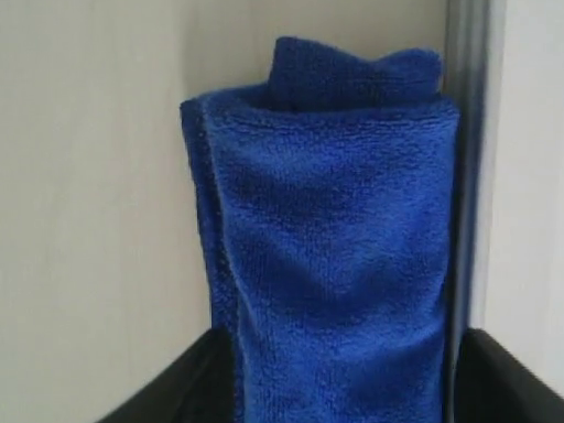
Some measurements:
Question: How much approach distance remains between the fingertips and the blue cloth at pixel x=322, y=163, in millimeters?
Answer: Roughly 32 mm.

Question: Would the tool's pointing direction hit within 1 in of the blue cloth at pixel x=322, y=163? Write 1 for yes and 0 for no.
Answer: 0

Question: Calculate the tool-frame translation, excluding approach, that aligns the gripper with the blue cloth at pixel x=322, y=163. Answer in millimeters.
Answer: Left: 6 mm; up: 38 mm.

